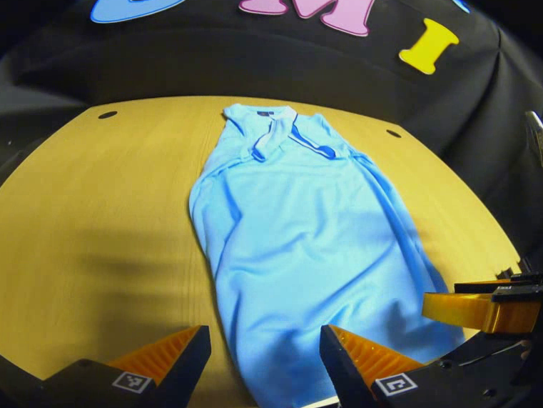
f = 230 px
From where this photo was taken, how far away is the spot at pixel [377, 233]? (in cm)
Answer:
~26.2 centimetres.
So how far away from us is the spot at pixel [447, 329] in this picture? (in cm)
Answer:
~16.3 centimetres.
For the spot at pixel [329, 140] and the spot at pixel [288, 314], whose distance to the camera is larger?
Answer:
The spot at pixel [329, 140].
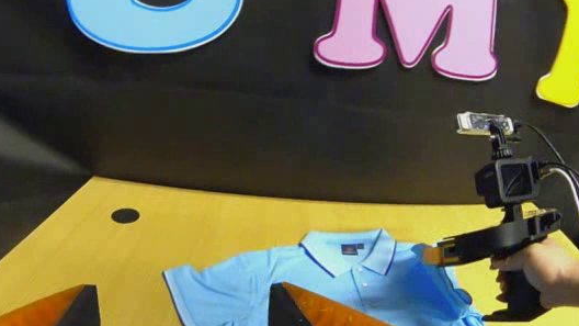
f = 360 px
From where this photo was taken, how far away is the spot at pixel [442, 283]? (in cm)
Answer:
~48.7 centimetres.
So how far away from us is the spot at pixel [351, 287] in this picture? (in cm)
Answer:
~48.2 centimetres.
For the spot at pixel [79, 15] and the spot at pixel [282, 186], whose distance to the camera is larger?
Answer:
The spot at pixel [282, 186].
